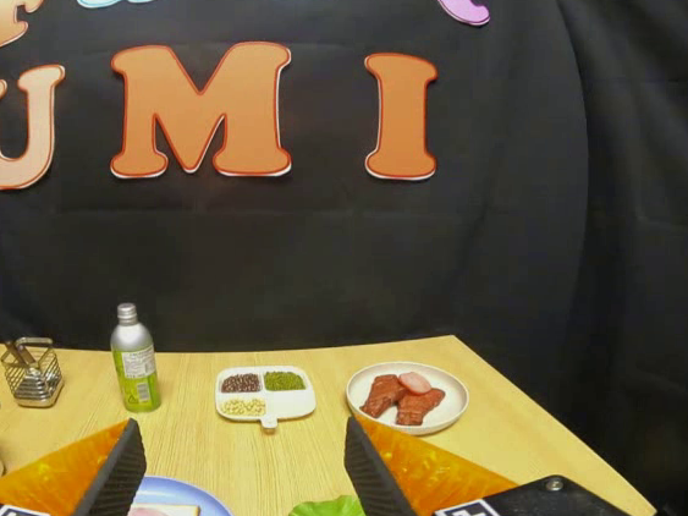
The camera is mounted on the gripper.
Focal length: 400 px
1. How much distance separates the camera from the spot at <460, 297>? Roughly is fine.
95 centimeters.
2. Which is closer to where the photo was taken from, the spot at <429, 113> or the spot at <337, 489>?
The spot at <337, 489>.
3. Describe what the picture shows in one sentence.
A gripper with orange fingers reaches over a light wooden table holding a metallic bottle, a small wire basket, a divided white tray and plates of food, with large decorative letters on a black curtain behind.
4. Which sits closer to the camera, the spot at <480, 158> or the spot at <143, 237>, in this frame?
The spot at <143, 237>.
5. I'm trying to figure out if the green label at <133, 361> or the spot at <0, 274> is closer to the camera. Which?
The green label at <133, 361>.
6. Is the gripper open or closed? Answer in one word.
Open
